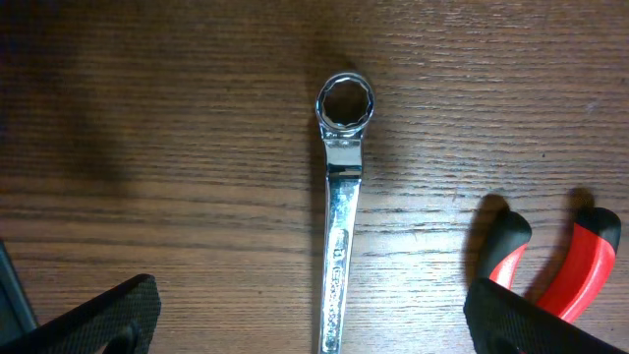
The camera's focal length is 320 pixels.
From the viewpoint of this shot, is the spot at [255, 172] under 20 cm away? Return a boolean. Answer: true
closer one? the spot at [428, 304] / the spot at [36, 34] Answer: spot at [36, 34]
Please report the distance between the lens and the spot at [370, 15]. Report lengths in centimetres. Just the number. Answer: 9.7
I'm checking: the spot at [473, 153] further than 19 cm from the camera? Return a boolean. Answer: false
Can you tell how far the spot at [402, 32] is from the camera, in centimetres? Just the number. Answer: 9.9
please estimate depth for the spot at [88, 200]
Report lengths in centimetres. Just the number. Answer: 11.6
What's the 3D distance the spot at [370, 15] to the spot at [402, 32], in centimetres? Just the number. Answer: 1.2
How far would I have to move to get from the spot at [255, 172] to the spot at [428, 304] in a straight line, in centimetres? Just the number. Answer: 9.8
